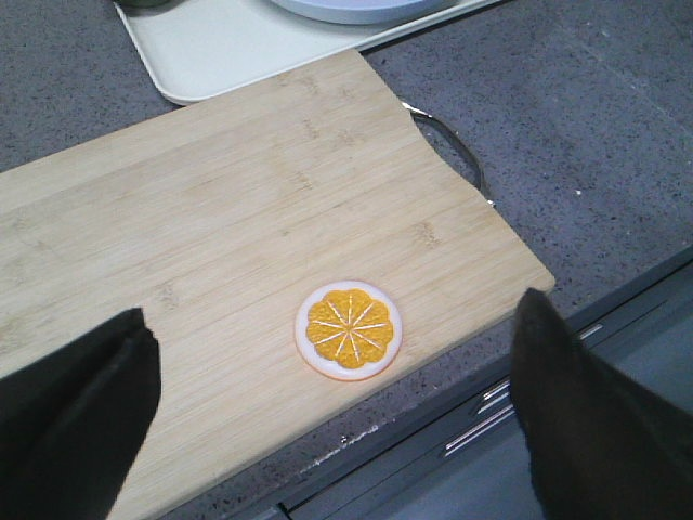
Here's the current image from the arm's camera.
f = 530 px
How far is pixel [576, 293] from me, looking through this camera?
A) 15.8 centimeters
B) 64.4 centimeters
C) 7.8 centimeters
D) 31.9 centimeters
D) 31.9 centimeters
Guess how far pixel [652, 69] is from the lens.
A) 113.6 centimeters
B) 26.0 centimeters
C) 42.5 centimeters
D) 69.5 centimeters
C) 42.5 centimeters
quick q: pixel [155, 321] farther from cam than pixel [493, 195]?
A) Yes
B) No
B) No
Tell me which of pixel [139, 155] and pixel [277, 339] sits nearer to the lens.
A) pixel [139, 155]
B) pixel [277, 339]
B) pixel [277, 339]
